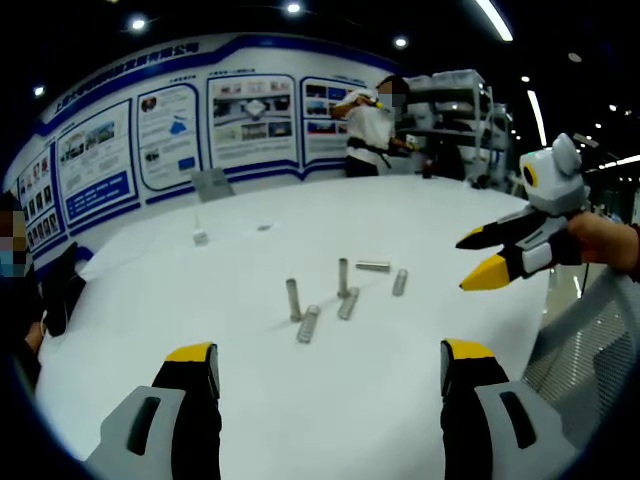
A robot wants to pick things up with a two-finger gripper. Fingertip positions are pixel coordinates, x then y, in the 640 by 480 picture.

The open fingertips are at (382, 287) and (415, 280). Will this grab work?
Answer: No

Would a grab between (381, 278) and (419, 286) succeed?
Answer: Yes

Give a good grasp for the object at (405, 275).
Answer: [[388, 281], [411, 286]]

